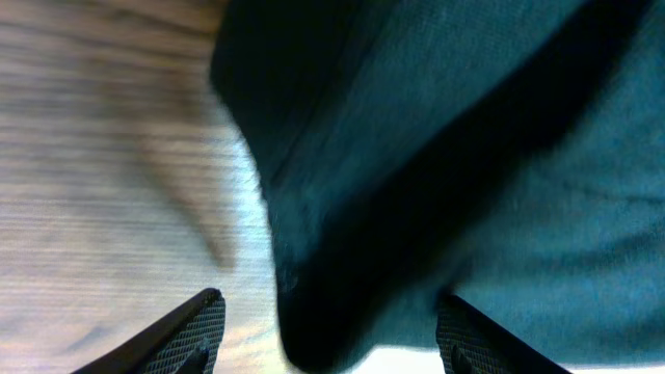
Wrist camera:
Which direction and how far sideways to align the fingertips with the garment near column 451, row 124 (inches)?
right by 1.1 in
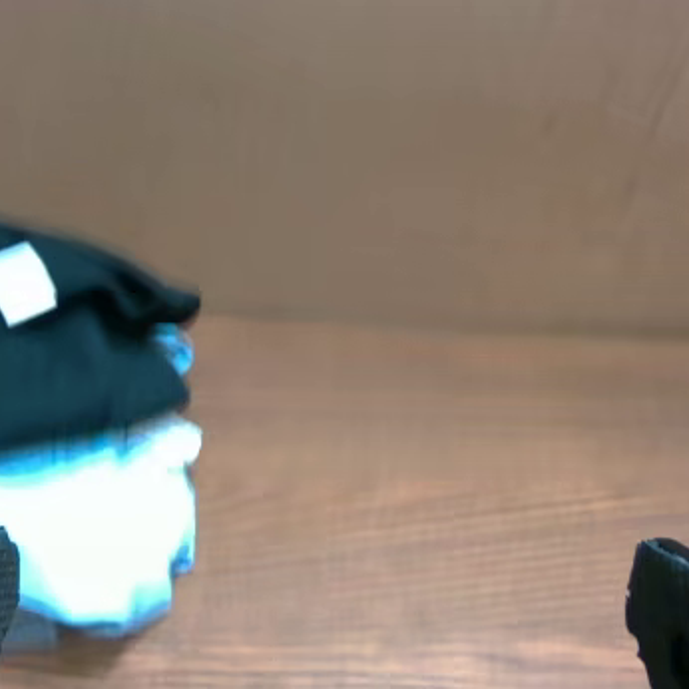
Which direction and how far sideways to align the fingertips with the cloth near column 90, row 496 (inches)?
left by 4.4 in
